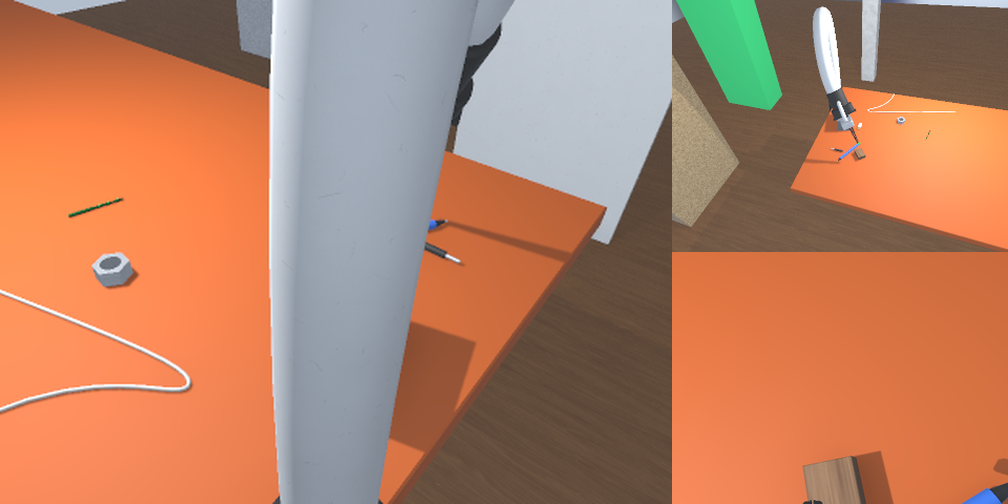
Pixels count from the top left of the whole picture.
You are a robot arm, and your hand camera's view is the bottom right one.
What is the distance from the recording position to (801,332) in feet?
0.760

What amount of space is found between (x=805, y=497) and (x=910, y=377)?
105 millimetres

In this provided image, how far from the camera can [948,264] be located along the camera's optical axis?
221 mm

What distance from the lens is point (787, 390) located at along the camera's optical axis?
21.8 cm

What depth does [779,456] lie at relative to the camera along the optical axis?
203mm

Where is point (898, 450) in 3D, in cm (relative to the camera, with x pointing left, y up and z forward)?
(-3.6, -4.5, 18.8)

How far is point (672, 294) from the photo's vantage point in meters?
0.280

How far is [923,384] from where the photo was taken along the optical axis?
0.198 meters

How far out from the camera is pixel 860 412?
7.90 inches

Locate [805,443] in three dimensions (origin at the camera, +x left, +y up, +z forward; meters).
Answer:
(0.024, -0.045, 0.202)

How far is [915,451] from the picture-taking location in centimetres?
18.5

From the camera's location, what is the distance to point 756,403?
0.724 ft

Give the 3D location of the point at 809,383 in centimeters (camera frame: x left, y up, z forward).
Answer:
(2.3, -0.4, 21.6)
